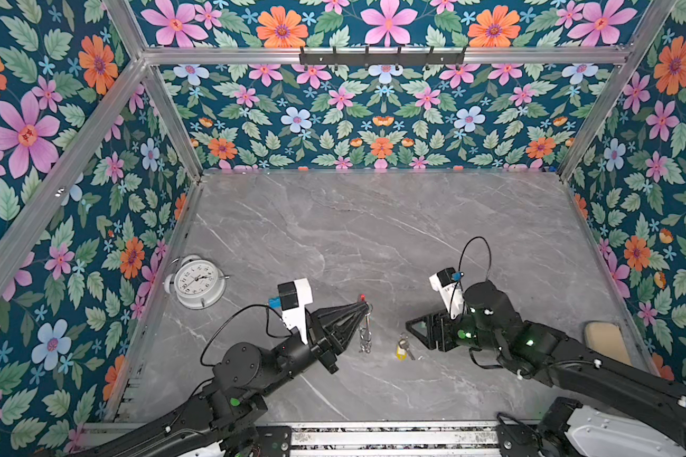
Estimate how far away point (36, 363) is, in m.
0.68
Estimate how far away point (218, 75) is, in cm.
100.8
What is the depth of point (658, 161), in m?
0.89
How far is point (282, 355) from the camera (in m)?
0.59
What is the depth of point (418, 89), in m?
1.05
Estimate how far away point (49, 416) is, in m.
0.71
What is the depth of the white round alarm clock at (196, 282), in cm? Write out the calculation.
Opposite edges: (169, 273), (224, 292)
Real span ≈ 13.8 cm
Span in pixels = √((224 − 169)² + (292 − 273)²) = 58 px
Focal length ≈ 390 px
Depth = focal length × real span / span in pixels = 390 × 13.8 / 58 = 92.8 cm
